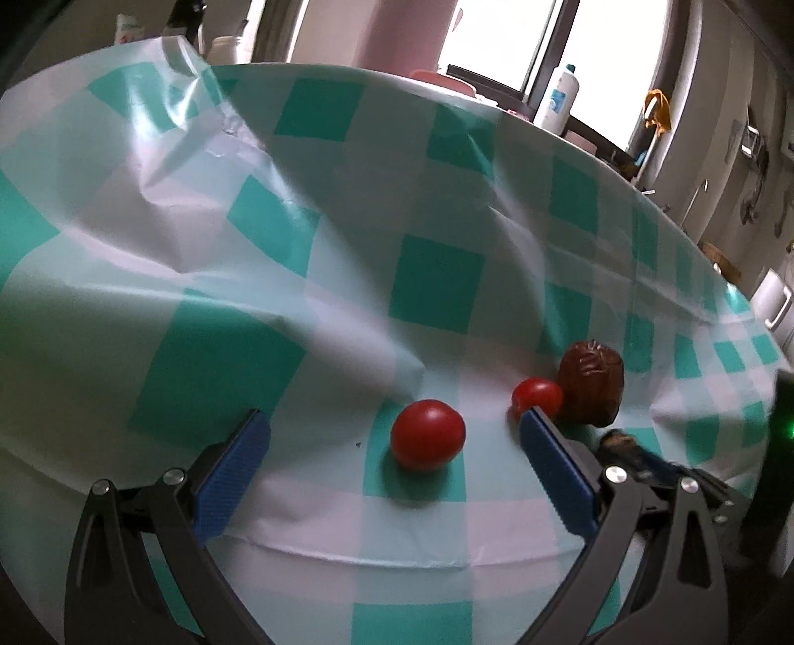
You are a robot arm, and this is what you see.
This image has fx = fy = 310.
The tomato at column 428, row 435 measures 3.7 cm across.
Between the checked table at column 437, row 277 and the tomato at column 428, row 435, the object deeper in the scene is the checked table.
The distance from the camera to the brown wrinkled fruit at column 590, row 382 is 17.2 cm.
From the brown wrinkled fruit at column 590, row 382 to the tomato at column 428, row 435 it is 12.2 cm.
